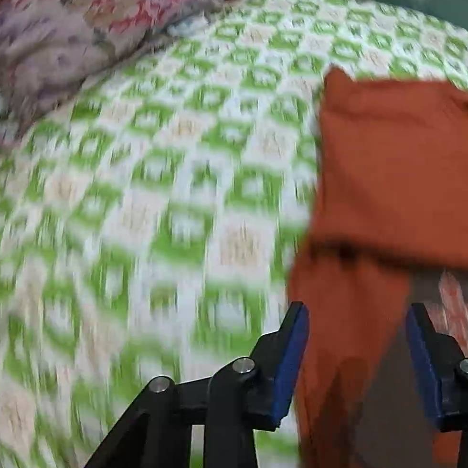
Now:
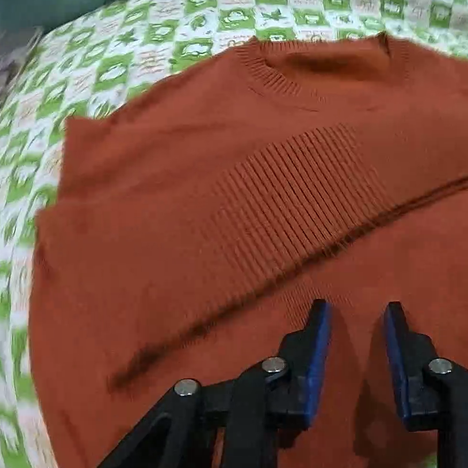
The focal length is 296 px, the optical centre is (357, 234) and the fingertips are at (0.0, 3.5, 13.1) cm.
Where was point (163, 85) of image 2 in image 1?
[389, 81]
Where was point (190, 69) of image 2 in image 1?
[407, 81]
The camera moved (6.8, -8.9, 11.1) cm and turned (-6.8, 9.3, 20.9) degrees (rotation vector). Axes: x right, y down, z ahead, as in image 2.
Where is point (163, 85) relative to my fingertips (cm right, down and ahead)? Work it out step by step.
In image 1: (389, 81)
Lens distortion: too large to triangulate
Estimated depth ~ 17.2 cm
Right of the camera ~ -15.1 cm
Down from the camera ~ -11.6 cm
Offset = (right, down, depth) - fingertips = (-15.1, -11.6, 17.2) - (0.0, 3.5, 13.1) = (-15.1, -15.1, 4.1) cm
Between the fingers? no
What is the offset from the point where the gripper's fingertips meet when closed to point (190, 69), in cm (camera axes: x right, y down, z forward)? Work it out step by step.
In image 1: (407, 81)
Lens distortion: too large to triangulate
Estimated depth ~ 18.2 cm
Right of the camera ~ -13.3 cm
Down from the camera ~ -13.1 cm
Offset = (right, down, depth) - fingertips = (-13.3, -13.1, 18.2) - (0.0, 3.5, 13.1) = (-13.3, -16.6, 5.1) cm
Between the fingers? no
